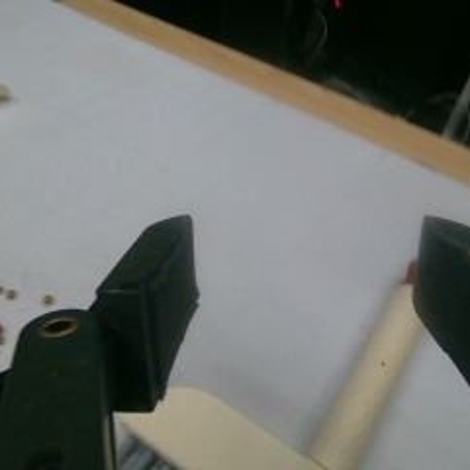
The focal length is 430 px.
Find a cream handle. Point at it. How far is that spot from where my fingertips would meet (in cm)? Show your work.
Where the fingertips would meet: pixel (304, 267), depth ≈ 11.2 cm
Cream handle: pixel (339, 443), depth ≈ 19.6 cm
Ahead = object depth − fingertip depth = 19.6 − 11.2 = 8.4 cm
Right of the fingertips ≈ 2.3 cm
Down from the fingertips ≈ 8.8 cm
Distance = √(ahead² + right² + down²) = √(8.4² + 2.3² + 8.8²) = 12.4 cm
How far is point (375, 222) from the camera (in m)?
0.308
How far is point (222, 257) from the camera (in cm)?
26.6
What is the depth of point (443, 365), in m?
0.233
